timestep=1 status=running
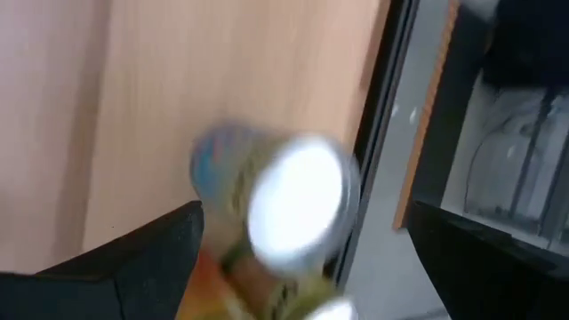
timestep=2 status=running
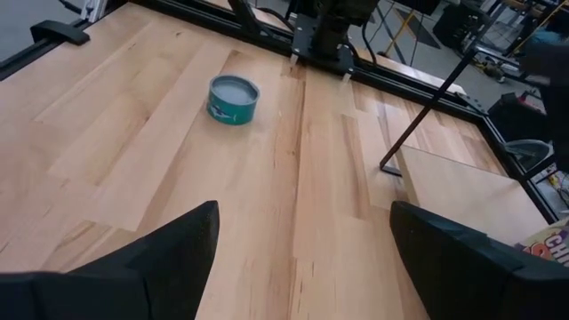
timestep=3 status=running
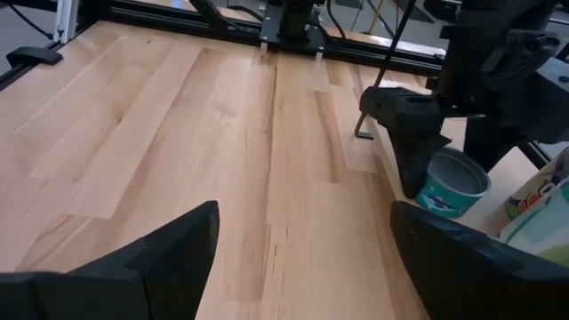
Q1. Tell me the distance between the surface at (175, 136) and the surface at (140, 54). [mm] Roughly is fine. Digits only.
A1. 213

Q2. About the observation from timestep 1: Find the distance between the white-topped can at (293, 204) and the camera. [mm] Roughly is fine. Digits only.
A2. 133

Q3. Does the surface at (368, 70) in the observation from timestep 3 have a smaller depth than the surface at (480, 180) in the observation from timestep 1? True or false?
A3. true

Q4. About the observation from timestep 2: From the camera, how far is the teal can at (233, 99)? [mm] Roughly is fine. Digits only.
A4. 369

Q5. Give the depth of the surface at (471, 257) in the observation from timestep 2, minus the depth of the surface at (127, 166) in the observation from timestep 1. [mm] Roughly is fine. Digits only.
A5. -113

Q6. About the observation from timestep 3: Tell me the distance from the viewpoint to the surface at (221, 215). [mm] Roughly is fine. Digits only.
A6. 276

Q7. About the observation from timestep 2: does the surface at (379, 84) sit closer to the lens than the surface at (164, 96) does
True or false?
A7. false

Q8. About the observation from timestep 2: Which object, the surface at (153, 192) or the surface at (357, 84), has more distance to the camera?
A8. surface at (357, 84)

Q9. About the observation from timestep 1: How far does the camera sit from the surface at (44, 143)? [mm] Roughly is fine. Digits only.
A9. 193

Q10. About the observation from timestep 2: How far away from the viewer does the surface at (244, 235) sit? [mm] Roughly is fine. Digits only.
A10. 267

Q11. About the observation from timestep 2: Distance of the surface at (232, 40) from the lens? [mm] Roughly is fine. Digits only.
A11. 519

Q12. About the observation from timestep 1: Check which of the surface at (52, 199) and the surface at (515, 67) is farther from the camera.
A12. surface at (515, 67)

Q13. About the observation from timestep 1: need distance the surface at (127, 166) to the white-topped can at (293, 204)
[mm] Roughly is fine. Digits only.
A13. 115

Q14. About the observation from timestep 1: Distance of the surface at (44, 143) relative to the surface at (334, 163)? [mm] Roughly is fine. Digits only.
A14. 194

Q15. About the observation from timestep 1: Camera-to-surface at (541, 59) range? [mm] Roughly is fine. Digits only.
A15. 1686

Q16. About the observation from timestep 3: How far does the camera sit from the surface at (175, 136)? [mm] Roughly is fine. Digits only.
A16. 342

